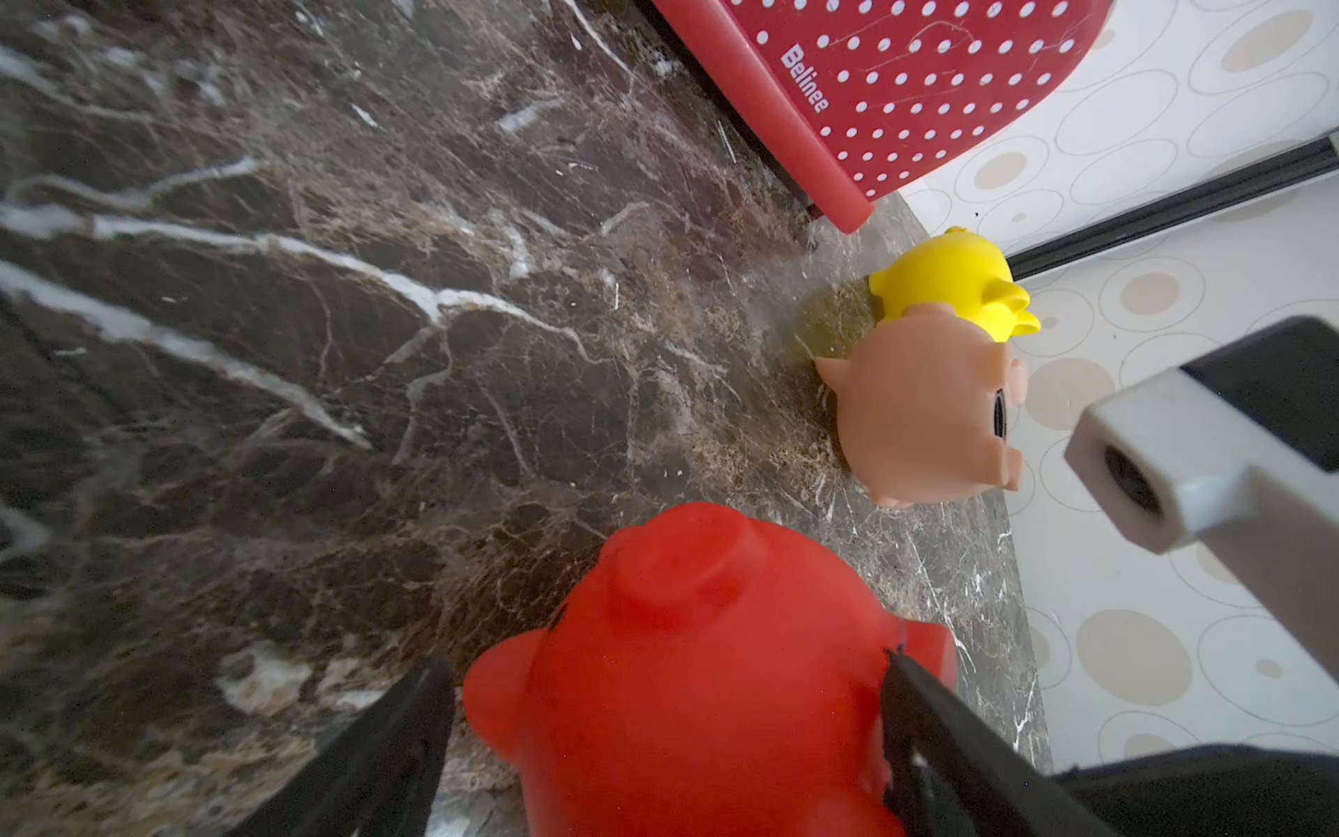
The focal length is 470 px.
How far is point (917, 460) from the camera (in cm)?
27.7
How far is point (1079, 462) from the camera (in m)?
0.129
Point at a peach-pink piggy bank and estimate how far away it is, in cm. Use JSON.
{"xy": [927, 381], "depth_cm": 27.0}
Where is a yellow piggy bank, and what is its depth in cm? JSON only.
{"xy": [955, 268], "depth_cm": 39.2}
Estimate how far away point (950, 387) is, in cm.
26.3
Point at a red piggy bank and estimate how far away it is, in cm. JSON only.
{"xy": [685, 710], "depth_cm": 8.7}
